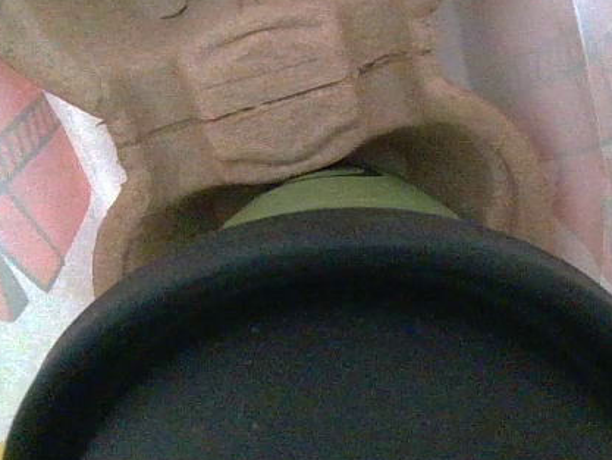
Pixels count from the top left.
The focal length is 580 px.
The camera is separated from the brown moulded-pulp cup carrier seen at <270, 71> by 5.0 in.
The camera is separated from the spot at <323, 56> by 4.9 in.
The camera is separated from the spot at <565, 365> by 2.6 in.
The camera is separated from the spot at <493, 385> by 2.3 in.
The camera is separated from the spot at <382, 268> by 2.5 in.
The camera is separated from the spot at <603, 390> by 2.7 in.
